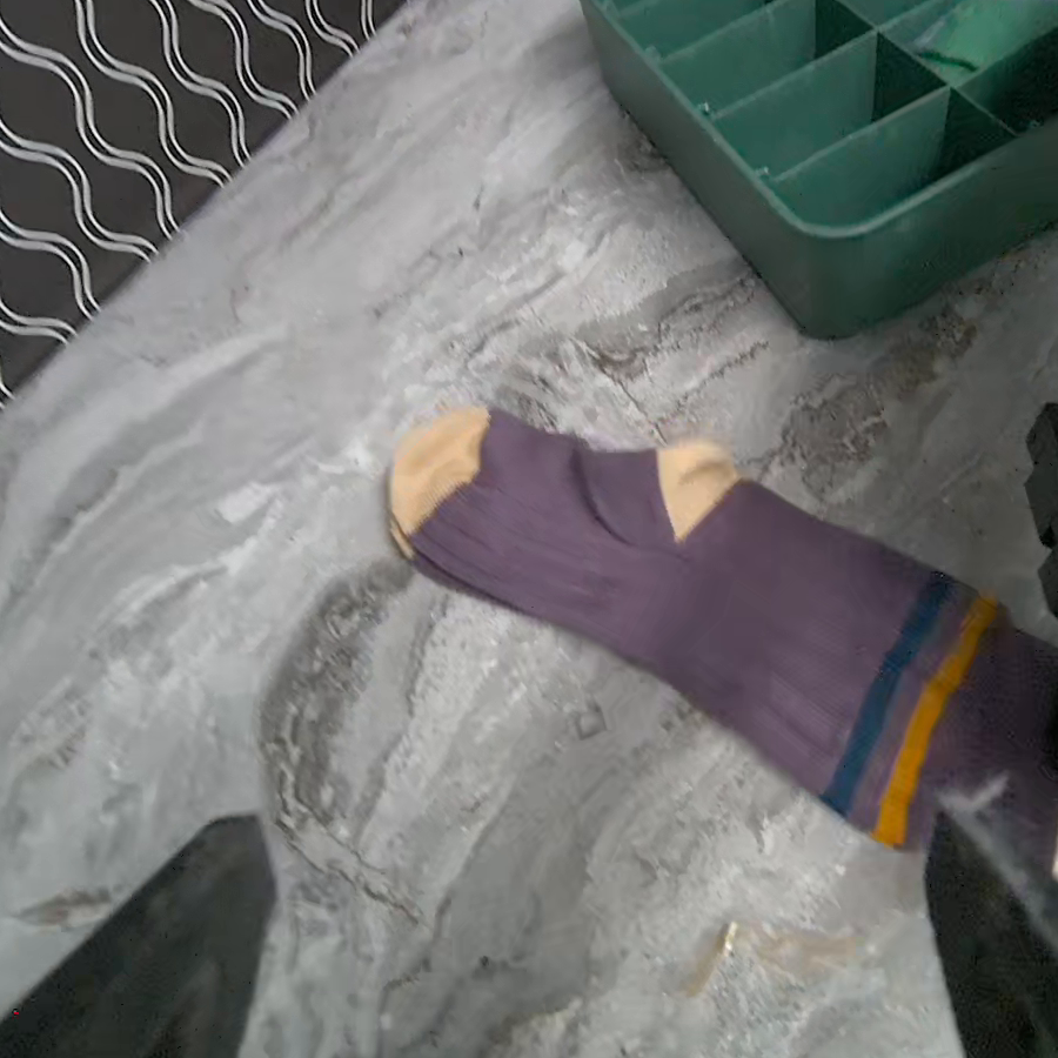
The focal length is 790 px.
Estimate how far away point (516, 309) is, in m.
0.482
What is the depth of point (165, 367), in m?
0.528
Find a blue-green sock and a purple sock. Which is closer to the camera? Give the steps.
Blue-green sock: at (1000, 12), depth: about 41.9 cm
Purple sock: at (712, 594), depth: about 35.6 cm
Compare the depths: 35.6 < 41.9
Closer to the camera: purple sock
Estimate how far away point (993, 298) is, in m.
0.406
